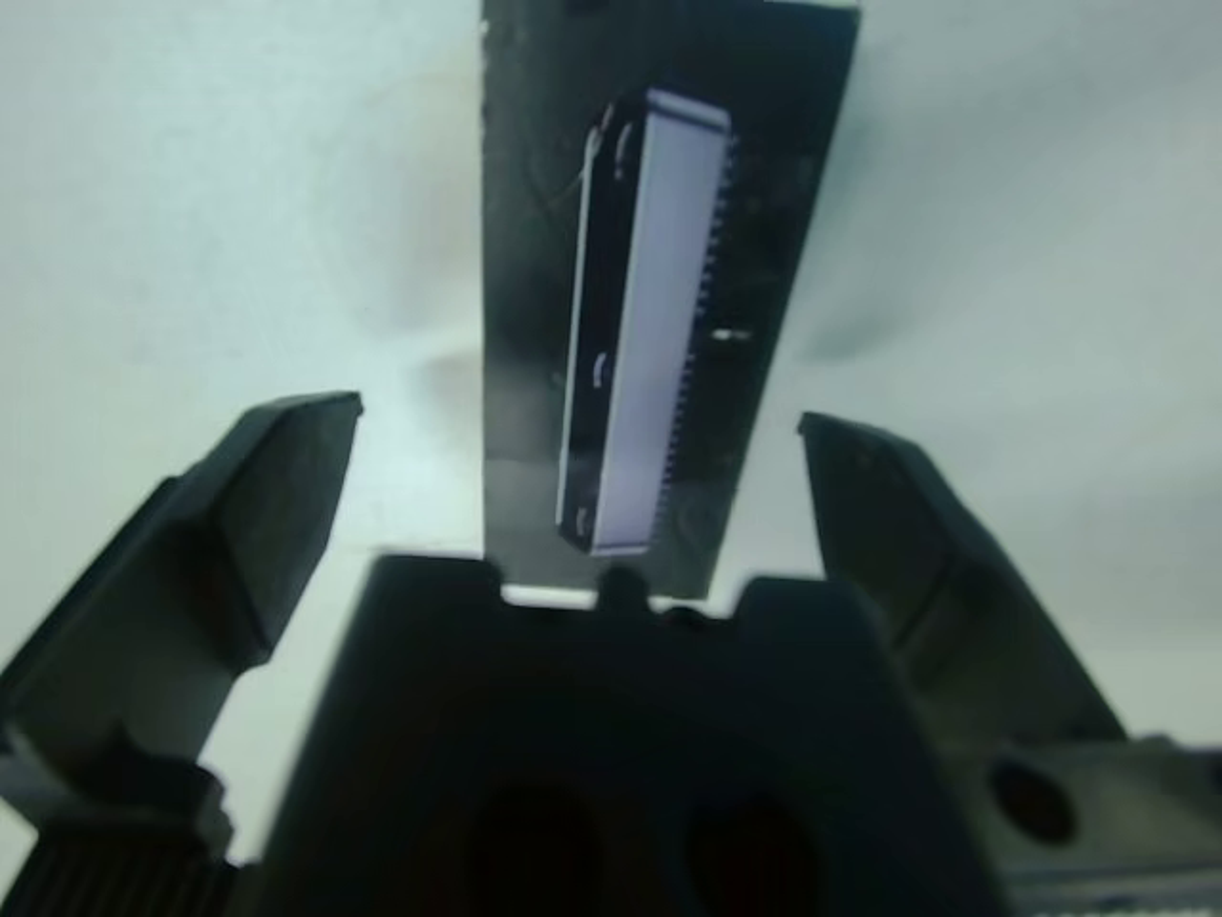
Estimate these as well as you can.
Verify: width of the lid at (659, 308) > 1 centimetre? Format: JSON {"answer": true}
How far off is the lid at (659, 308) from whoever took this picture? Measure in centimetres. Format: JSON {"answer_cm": 9.9}
